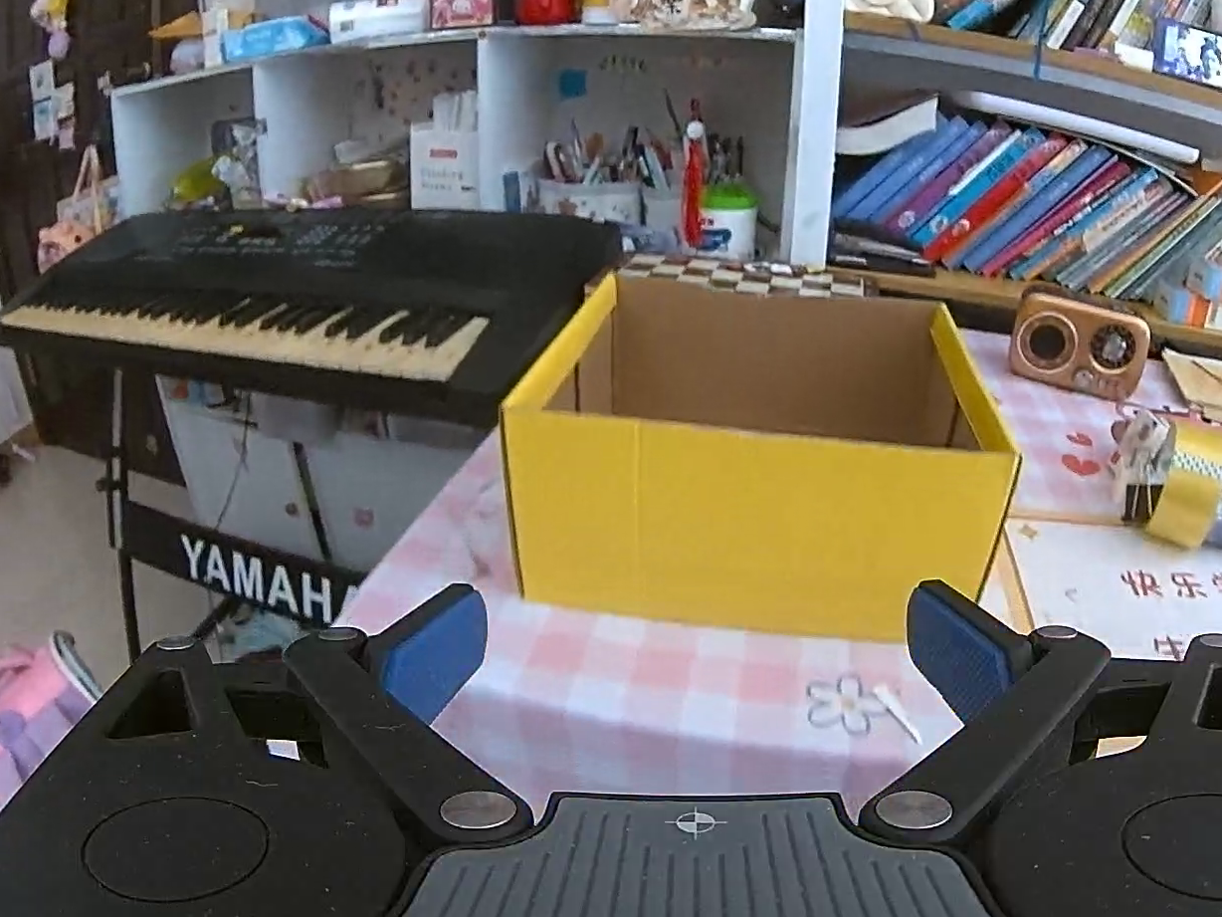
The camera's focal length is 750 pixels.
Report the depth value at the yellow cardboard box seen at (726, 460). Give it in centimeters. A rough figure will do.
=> Approx. 33cm
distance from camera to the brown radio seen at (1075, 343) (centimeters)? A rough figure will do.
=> Approx. 64cm
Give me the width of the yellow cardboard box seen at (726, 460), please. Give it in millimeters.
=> Approx. 236mm
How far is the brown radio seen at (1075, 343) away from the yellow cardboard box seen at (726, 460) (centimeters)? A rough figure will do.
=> Approx. 47cm
